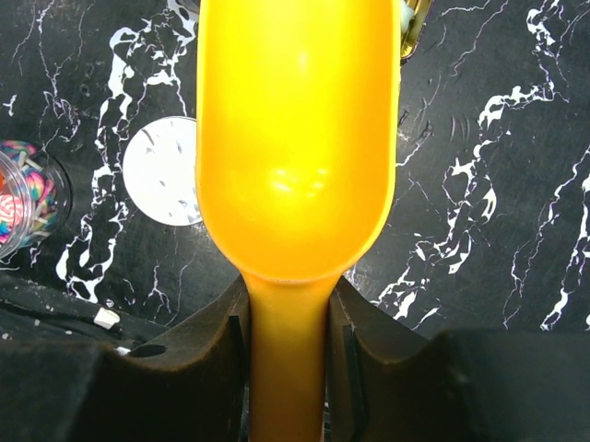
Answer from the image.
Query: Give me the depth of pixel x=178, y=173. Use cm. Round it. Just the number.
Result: 30
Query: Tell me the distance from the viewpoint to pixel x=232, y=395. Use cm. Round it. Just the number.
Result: 9
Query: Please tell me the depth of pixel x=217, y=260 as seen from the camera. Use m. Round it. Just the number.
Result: 0.33
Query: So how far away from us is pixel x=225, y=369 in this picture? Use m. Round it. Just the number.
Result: 0.08
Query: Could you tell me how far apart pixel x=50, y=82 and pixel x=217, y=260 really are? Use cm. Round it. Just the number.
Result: 18
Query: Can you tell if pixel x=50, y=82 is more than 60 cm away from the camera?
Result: nope
